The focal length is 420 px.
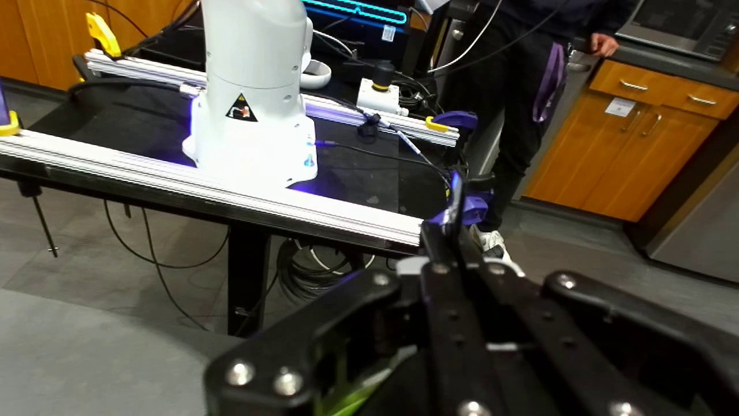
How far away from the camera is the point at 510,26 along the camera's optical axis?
1.395 m

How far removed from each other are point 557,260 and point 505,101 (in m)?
0.905

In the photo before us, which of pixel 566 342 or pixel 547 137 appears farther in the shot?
pixel 547 137

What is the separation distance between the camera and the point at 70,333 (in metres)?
0.290

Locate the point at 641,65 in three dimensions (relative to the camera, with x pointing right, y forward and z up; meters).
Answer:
(1.140, 1.784, 0.600)

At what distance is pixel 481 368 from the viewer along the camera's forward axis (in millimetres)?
78

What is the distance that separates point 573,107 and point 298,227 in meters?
1.780

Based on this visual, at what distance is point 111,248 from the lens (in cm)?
143.5

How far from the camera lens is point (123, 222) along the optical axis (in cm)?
151.3

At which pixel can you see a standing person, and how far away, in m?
(508, 75), 1.546 m

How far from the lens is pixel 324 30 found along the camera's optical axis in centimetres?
93.5

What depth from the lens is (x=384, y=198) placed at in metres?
0.603

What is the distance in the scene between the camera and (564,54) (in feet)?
4.674

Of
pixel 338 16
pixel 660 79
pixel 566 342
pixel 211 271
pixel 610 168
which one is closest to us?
pixel 566 342

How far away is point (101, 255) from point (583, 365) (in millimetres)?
1625

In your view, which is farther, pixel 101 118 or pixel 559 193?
pixel 559 193

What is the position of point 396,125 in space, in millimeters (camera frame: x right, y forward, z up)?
(47, 741, 144)

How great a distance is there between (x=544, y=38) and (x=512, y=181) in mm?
606
